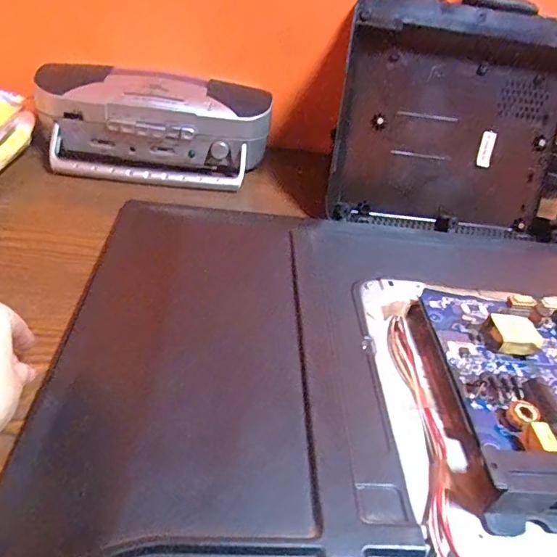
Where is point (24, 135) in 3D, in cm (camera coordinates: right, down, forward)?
(-28.3, -15.9, 51.7)

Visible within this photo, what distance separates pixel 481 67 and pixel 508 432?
14.89 inches

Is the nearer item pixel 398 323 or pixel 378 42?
pixel 398 323

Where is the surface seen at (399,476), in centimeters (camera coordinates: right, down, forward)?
(6.8, 11.2, 26.2)

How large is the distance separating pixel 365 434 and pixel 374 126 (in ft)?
1.266

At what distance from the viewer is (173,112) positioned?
52.1 centimetres

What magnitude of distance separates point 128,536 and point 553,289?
0.453 metres

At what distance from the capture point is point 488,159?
0.541 meters

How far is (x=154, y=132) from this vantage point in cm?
52.7

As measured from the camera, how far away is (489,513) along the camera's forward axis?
0.248 m

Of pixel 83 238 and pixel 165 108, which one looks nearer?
pixel 83 238

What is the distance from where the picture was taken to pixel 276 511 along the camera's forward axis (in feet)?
0.782

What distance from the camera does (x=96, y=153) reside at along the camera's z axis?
550mm

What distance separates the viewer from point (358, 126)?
0.567 m

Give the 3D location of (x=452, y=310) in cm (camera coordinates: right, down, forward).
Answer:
(13.7, 2.5, 36.4)

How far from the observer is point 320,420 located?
282 millimetres

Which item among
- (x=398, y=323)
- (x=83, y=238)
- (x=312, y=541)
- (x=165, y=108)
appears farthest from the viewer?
(x=165, y=108)

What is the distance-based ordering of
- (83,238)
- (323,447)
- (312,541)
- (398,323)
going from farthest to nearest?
(83,238)
(398,323)
(323,447)
(312,541)

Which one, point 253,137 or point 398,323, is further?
point 253,137

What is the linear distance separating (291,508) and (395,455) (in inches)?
2.81

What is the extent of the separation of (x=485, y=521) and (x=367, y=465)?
6.6 cm

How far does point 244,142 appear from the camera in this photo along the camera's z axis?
0.553 metres

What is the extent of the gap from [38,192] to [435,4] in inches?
17.59
